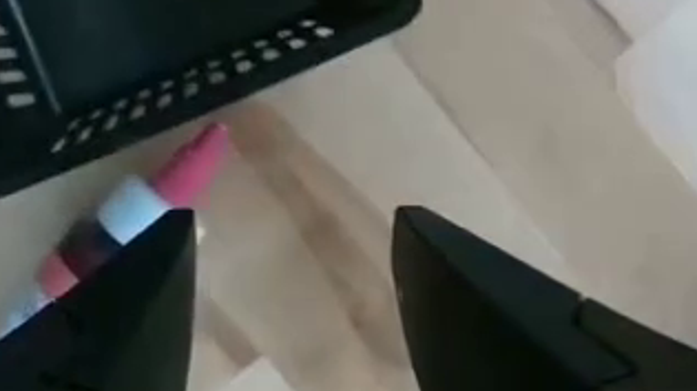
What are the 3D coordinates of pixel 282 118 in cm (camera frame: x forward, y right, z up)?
(21.5, -2.0, 2.3)

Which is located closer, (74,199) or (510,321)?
(510,321)

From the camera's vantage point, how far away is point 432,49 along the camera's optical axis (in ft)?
0.718

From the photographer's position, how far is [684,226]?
0.239 meters

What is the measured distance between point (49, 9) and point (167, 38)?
35 millimetres

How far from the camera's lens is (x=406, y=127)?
8.70 inches

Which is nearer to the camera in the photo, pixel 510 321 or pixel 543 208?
pixel 510 321

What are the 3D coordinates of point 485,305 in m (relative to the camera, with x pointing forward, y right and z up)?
(0.081, 0.014, -0.011)

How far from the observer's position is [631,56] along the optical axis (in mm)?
229

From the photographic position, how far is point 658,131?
0.233m

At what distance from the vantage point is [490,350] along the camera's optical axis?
81 millimetres

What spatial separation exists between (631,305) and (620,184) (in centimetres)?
3.8

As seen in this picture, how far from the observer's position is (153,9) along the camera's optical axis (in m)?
0.203

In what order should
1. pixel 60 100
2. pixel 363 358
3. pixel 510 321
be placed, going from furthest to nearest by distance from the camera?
pixel 363 358
pixel 60 100
pixel 510 321

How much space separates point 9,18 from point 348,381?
0.149 meters

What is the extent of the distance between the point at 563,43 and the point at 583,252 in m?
0.064

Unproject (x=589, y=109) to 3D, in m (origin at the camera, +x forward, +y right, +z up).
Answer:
(0.229, 0.072, 0.027)

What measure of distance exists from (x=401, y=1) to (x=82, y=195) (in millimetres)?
111

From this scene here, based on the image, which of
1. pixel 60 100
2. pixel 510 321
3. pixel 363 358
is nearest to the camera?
pixel 510 321

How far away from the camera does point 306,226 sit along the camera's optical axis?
22.0 cm

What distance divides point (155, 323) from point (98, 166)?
0.479 feet

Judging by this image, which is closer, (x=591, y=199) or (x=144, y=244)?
(x=144, y=244)

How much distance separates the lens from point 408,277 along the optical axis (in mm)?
103
